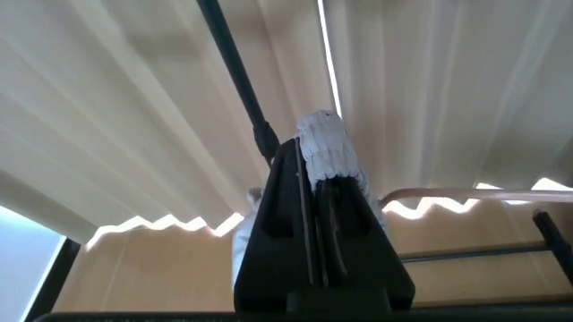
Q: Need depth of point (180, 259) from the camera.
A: It's 1.267 metres away.
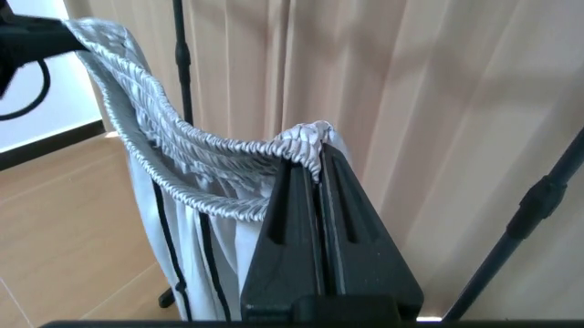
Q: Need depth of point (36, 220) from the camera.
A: It's 1.240 metres away.
